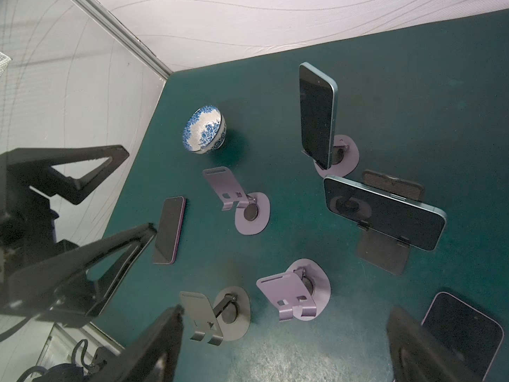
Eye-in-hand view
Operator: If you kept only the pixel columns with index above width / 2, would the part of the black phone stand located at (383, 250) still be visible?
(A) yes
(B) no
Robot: A
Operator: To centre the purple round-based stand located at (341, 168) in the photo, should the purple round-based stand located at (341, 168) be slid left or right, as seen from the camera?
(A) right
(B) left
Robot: B
